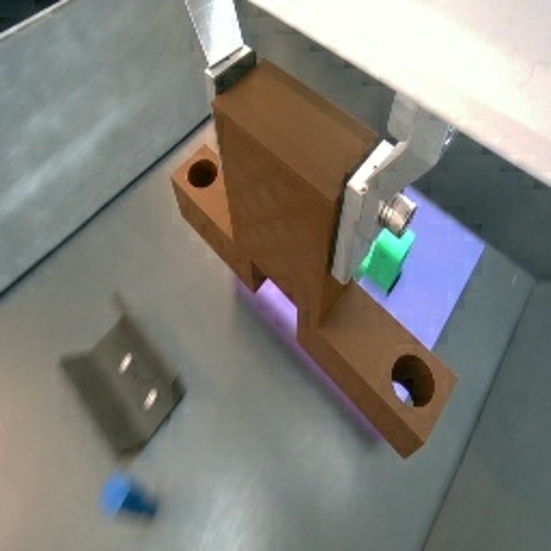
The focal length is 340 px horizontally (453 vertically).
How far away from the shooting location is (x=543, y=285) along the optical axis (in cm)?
45.4

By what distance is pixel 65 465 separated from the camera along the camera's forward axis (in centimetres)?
37.2

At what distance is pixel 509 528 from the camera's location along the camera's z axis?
0.987 feet

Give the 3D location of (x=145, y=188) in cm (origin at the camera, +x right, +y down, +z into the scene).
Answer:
(-20.0, -10.5, 53.9)

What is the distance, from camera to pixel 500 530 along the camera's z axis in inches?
11.95

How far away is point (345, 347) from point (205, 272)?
34.4cm

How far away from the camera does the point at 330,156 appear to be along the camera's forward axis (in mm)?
111

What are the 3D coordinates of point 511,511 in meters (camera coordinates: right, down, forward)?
(0.224, 0.164, 0.309)

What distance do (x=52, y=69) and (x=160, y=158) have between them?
0.556 feet

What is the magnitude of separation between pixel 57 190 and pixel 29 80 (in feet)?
0.37

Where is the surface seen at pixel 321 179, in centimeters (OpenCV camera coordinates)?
(1.7, -2.3, 10.7)

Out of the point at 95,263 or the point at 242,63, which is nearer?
the point at 242,63

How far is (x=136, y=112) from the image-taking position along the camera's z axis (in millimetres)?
537

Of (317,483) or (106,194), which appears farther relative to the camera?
(106,194)

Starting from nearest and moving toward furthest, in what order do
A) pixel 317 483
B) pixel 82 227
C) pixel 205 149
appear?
pixel 205 149 → pixel 317 483 → pixel 82 227

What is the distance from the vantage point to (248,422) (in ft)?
1.28

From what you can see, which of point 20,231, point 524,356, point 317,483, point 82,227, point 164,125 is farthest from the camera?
point 164,125

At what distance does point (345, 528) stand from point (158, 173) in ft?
1.52

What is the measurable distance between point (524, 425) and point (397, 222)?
1.155ft

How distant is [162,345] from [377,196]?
37.6 centimetres

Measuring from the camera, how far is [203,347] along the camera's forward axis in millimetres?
429

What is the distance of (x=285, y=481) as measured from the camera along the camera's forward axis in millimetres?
366

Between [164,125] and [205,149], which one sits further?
[164,125]
